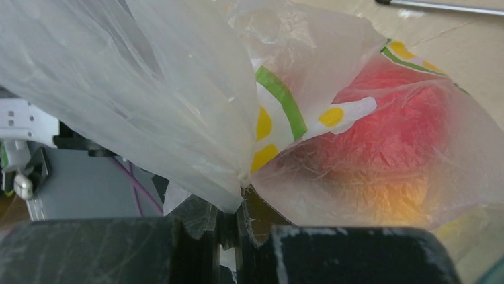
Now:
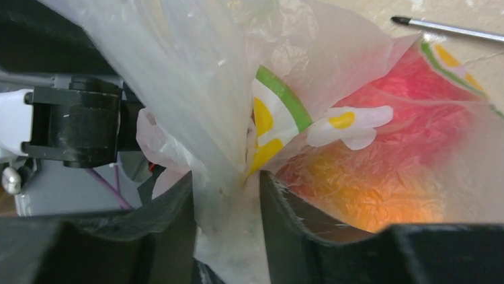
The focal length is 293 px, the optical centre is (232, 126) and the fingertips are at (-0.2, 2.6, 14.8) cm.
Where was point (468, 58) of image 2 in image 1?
[443, 29]
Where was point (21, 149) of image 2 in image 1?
[52, 142]
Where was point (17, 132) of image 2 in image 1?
[48, 128]
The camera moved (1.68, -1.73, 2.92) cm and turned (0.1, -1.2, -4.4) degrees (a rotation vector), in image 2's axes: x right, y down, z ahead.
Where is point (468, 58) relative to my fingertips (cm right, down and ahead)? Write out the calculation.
Same point in image 1: (443, 29)
Lens distortion: small
Corrected for the turn = (443, 29) rotated by (-0.1, 1.2, 4.4) degrees = (459, 45)
Shift in y = 45 − 58 = -13 px
Pixels from centre = 45 − 126 = -81 px
Depth = (focal length × move down − pixels from centre × move ahead) / shift = (293 × (-1.73) − (-81) × 2.92) / (-13) = (-506.89 − (-236.52)) / (-13) = -270.37 / (-13) = 20.8 cm
Right of the camera ≈ 17.0 cm
Down from the camera ≈ -4.9 cm
Offset = (right, down, depth) − fingertips = (17.0, -4.9, 20.8) − (-0.2, 2.6, 14.8) = (17.2, -7.5, 6.0) cm
Between the fingers? no
